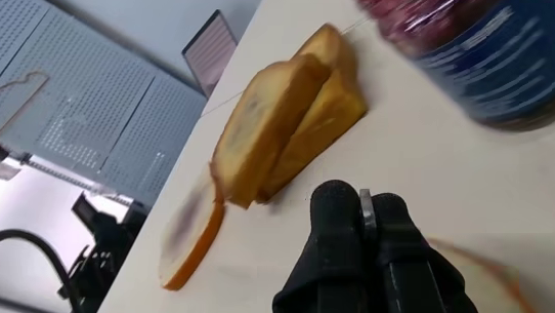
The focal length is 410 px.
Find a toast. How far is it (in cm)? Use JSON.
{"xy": [278, 96], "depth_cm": 27.5}
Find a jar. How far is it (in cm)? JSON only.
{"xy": [492, 14], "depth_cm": 11.6}
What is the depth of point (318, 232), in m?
0.077
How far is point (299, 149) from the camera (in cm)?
27.0
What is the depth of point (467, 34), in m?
0.120
